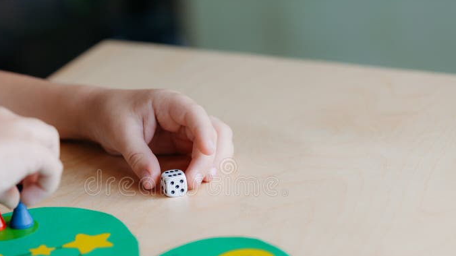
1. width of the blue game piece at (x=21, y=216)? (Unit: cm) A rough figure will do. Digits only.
1
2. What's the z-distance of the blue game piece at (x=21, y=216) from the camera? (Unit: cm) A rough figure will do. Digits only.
57
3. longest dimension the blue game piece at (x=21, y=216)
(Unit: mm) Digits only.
23
